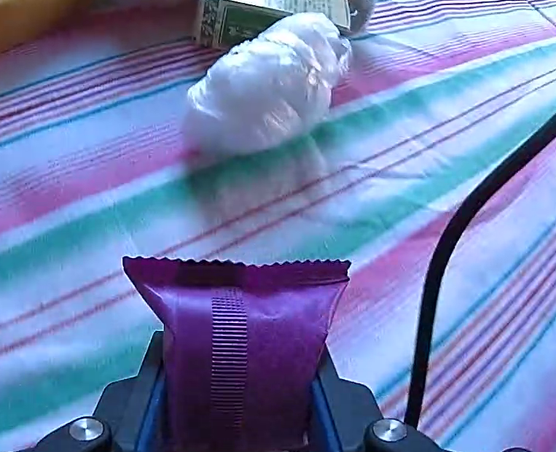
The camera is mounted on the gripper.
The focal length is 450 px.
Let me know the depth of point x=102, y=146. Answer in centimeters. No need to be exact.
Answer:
16
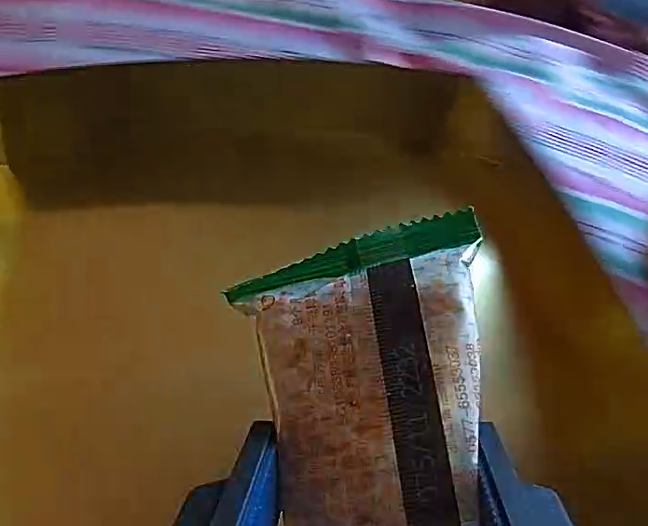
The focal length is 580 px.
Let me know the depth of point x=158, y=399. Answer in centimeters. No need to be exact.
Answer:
21
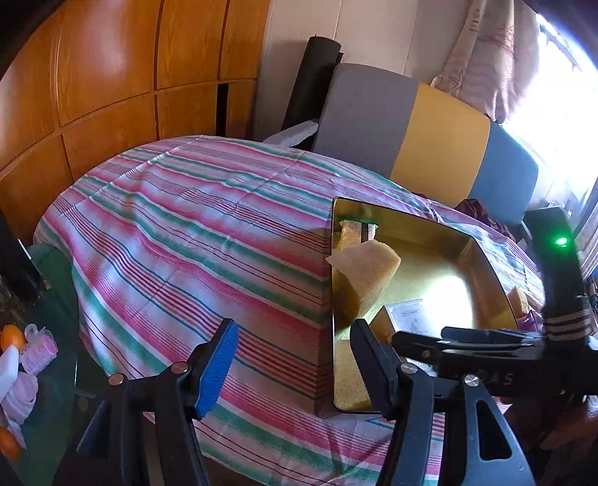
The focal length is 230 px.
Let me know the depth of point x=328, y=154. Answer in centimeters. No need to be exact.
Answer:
97
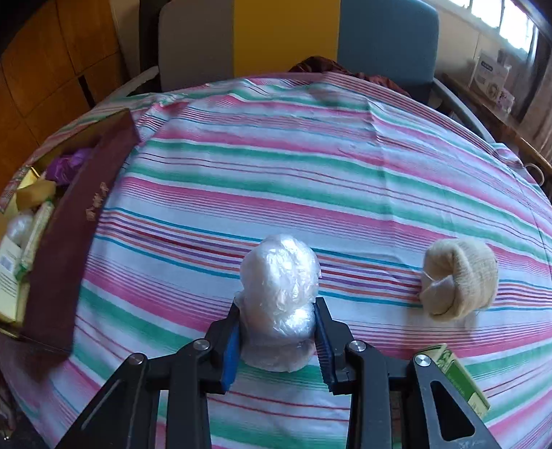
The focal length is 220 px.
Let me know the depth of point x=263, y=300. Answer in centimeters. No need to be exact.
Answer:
9
